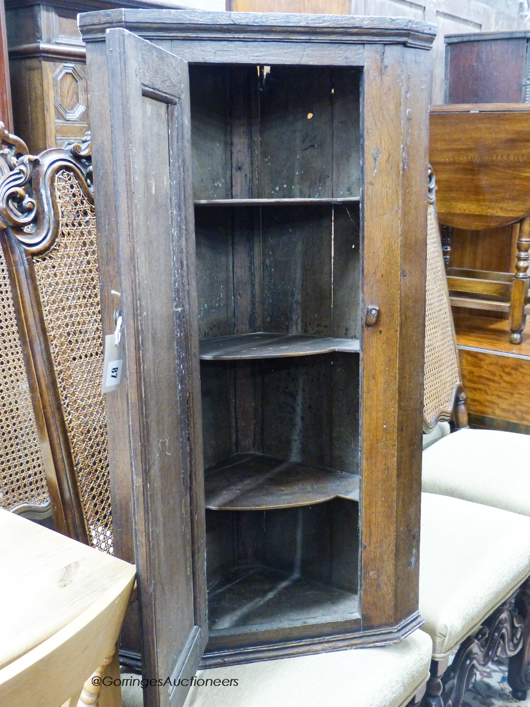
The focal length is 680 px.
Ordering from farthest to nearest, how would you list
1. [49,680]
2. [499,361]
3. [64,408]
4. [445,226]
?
1. [445,226]
2. [499,361]
3. [64,408]
4. [49,680]

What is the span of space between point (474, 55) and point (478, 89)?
0.54 ft

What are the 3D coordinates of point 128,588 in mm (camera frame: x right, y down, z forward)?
(-177, 304, 880)

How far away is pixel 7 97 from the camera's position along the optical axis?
188 centimetres

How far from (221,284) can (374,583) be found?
73 cm

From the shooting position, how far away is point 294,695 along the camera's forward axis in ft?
4.01

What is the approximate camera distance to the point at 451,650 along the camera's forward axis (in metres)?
1.57

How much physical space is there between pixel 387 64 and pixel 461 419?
1690 millimetres

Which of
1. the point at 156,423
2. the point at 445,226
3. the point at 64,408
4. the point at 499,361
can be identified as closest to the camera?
the point at 156,423

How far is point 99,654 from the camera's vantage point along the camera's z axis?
803mm

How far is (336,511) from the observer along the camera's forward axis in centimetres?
159

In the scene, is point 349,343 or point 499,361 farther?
point 499,361

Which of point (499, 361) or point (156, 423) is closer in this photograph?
point (156, 423)

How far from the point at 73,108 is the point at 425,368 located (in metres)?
1.44

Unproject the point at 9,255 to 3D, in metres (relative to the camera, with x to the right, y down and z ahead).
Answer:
(-0.47, -0.18, 1.26)

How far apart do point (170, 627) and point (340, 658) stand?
47 centimetres

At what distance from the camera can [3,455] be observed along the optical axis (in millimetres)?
1301

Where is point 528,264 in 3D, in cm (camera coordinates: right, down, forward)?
(115, -39, 298)

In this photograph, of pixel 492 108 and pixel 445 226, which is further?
pixel 445 226

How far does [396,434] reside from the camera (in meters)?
1.32

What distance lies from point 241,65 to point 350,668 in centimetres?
115

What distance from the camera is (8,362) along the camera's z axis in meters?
1.29

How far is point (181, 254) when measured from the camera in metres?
1.08
